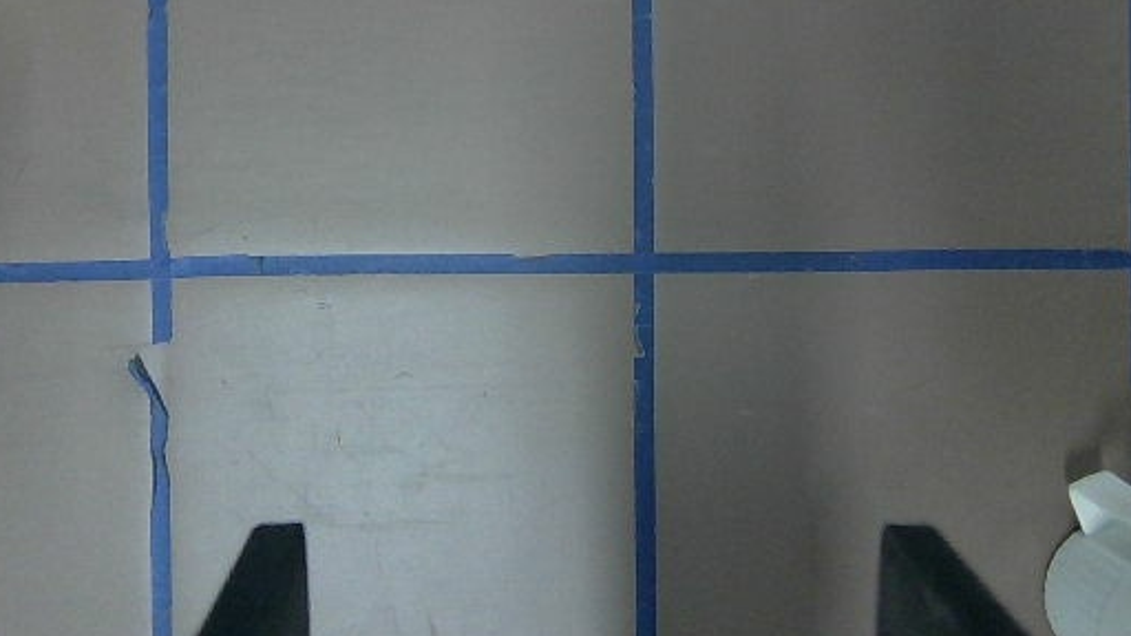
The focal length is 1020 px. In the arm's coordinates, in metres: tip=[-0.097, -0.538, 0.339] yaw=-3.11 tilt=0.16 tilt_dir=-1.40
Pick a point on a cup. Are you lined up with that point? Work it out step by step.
Cup: pixel (1127, 581)
Where the gripper would land: (555, 337)
Offset right in the picture ≈ 0.241 m
Offset up in the picture ≈ -0.102 m
Picture right, in the arm's axes = (cos(yaw), sin(yaw)) = (cos(-3.11), sin(-3.11)) = (-1.000, -0.032)
Picture up, in the arm's axes = (-sin(yaw), cos(yaw)) = (0.032, -1.000)
Move = offset right × picture right + offset up × picture up = 0.241 × (-1.000, -0.032) + (-0.102) × (0.032, -1.000) = (-0.244, 0.094) m
Target = tip + move = (-0.097, -0.538) + (-0.244, 0.094) = (-0.341, -0.444) m
Distance to move = √((-0.244)² + 0.094²) = 0.261 m
Lined up (within 0.02 m)? 0.261 ≥ 0.02, so no
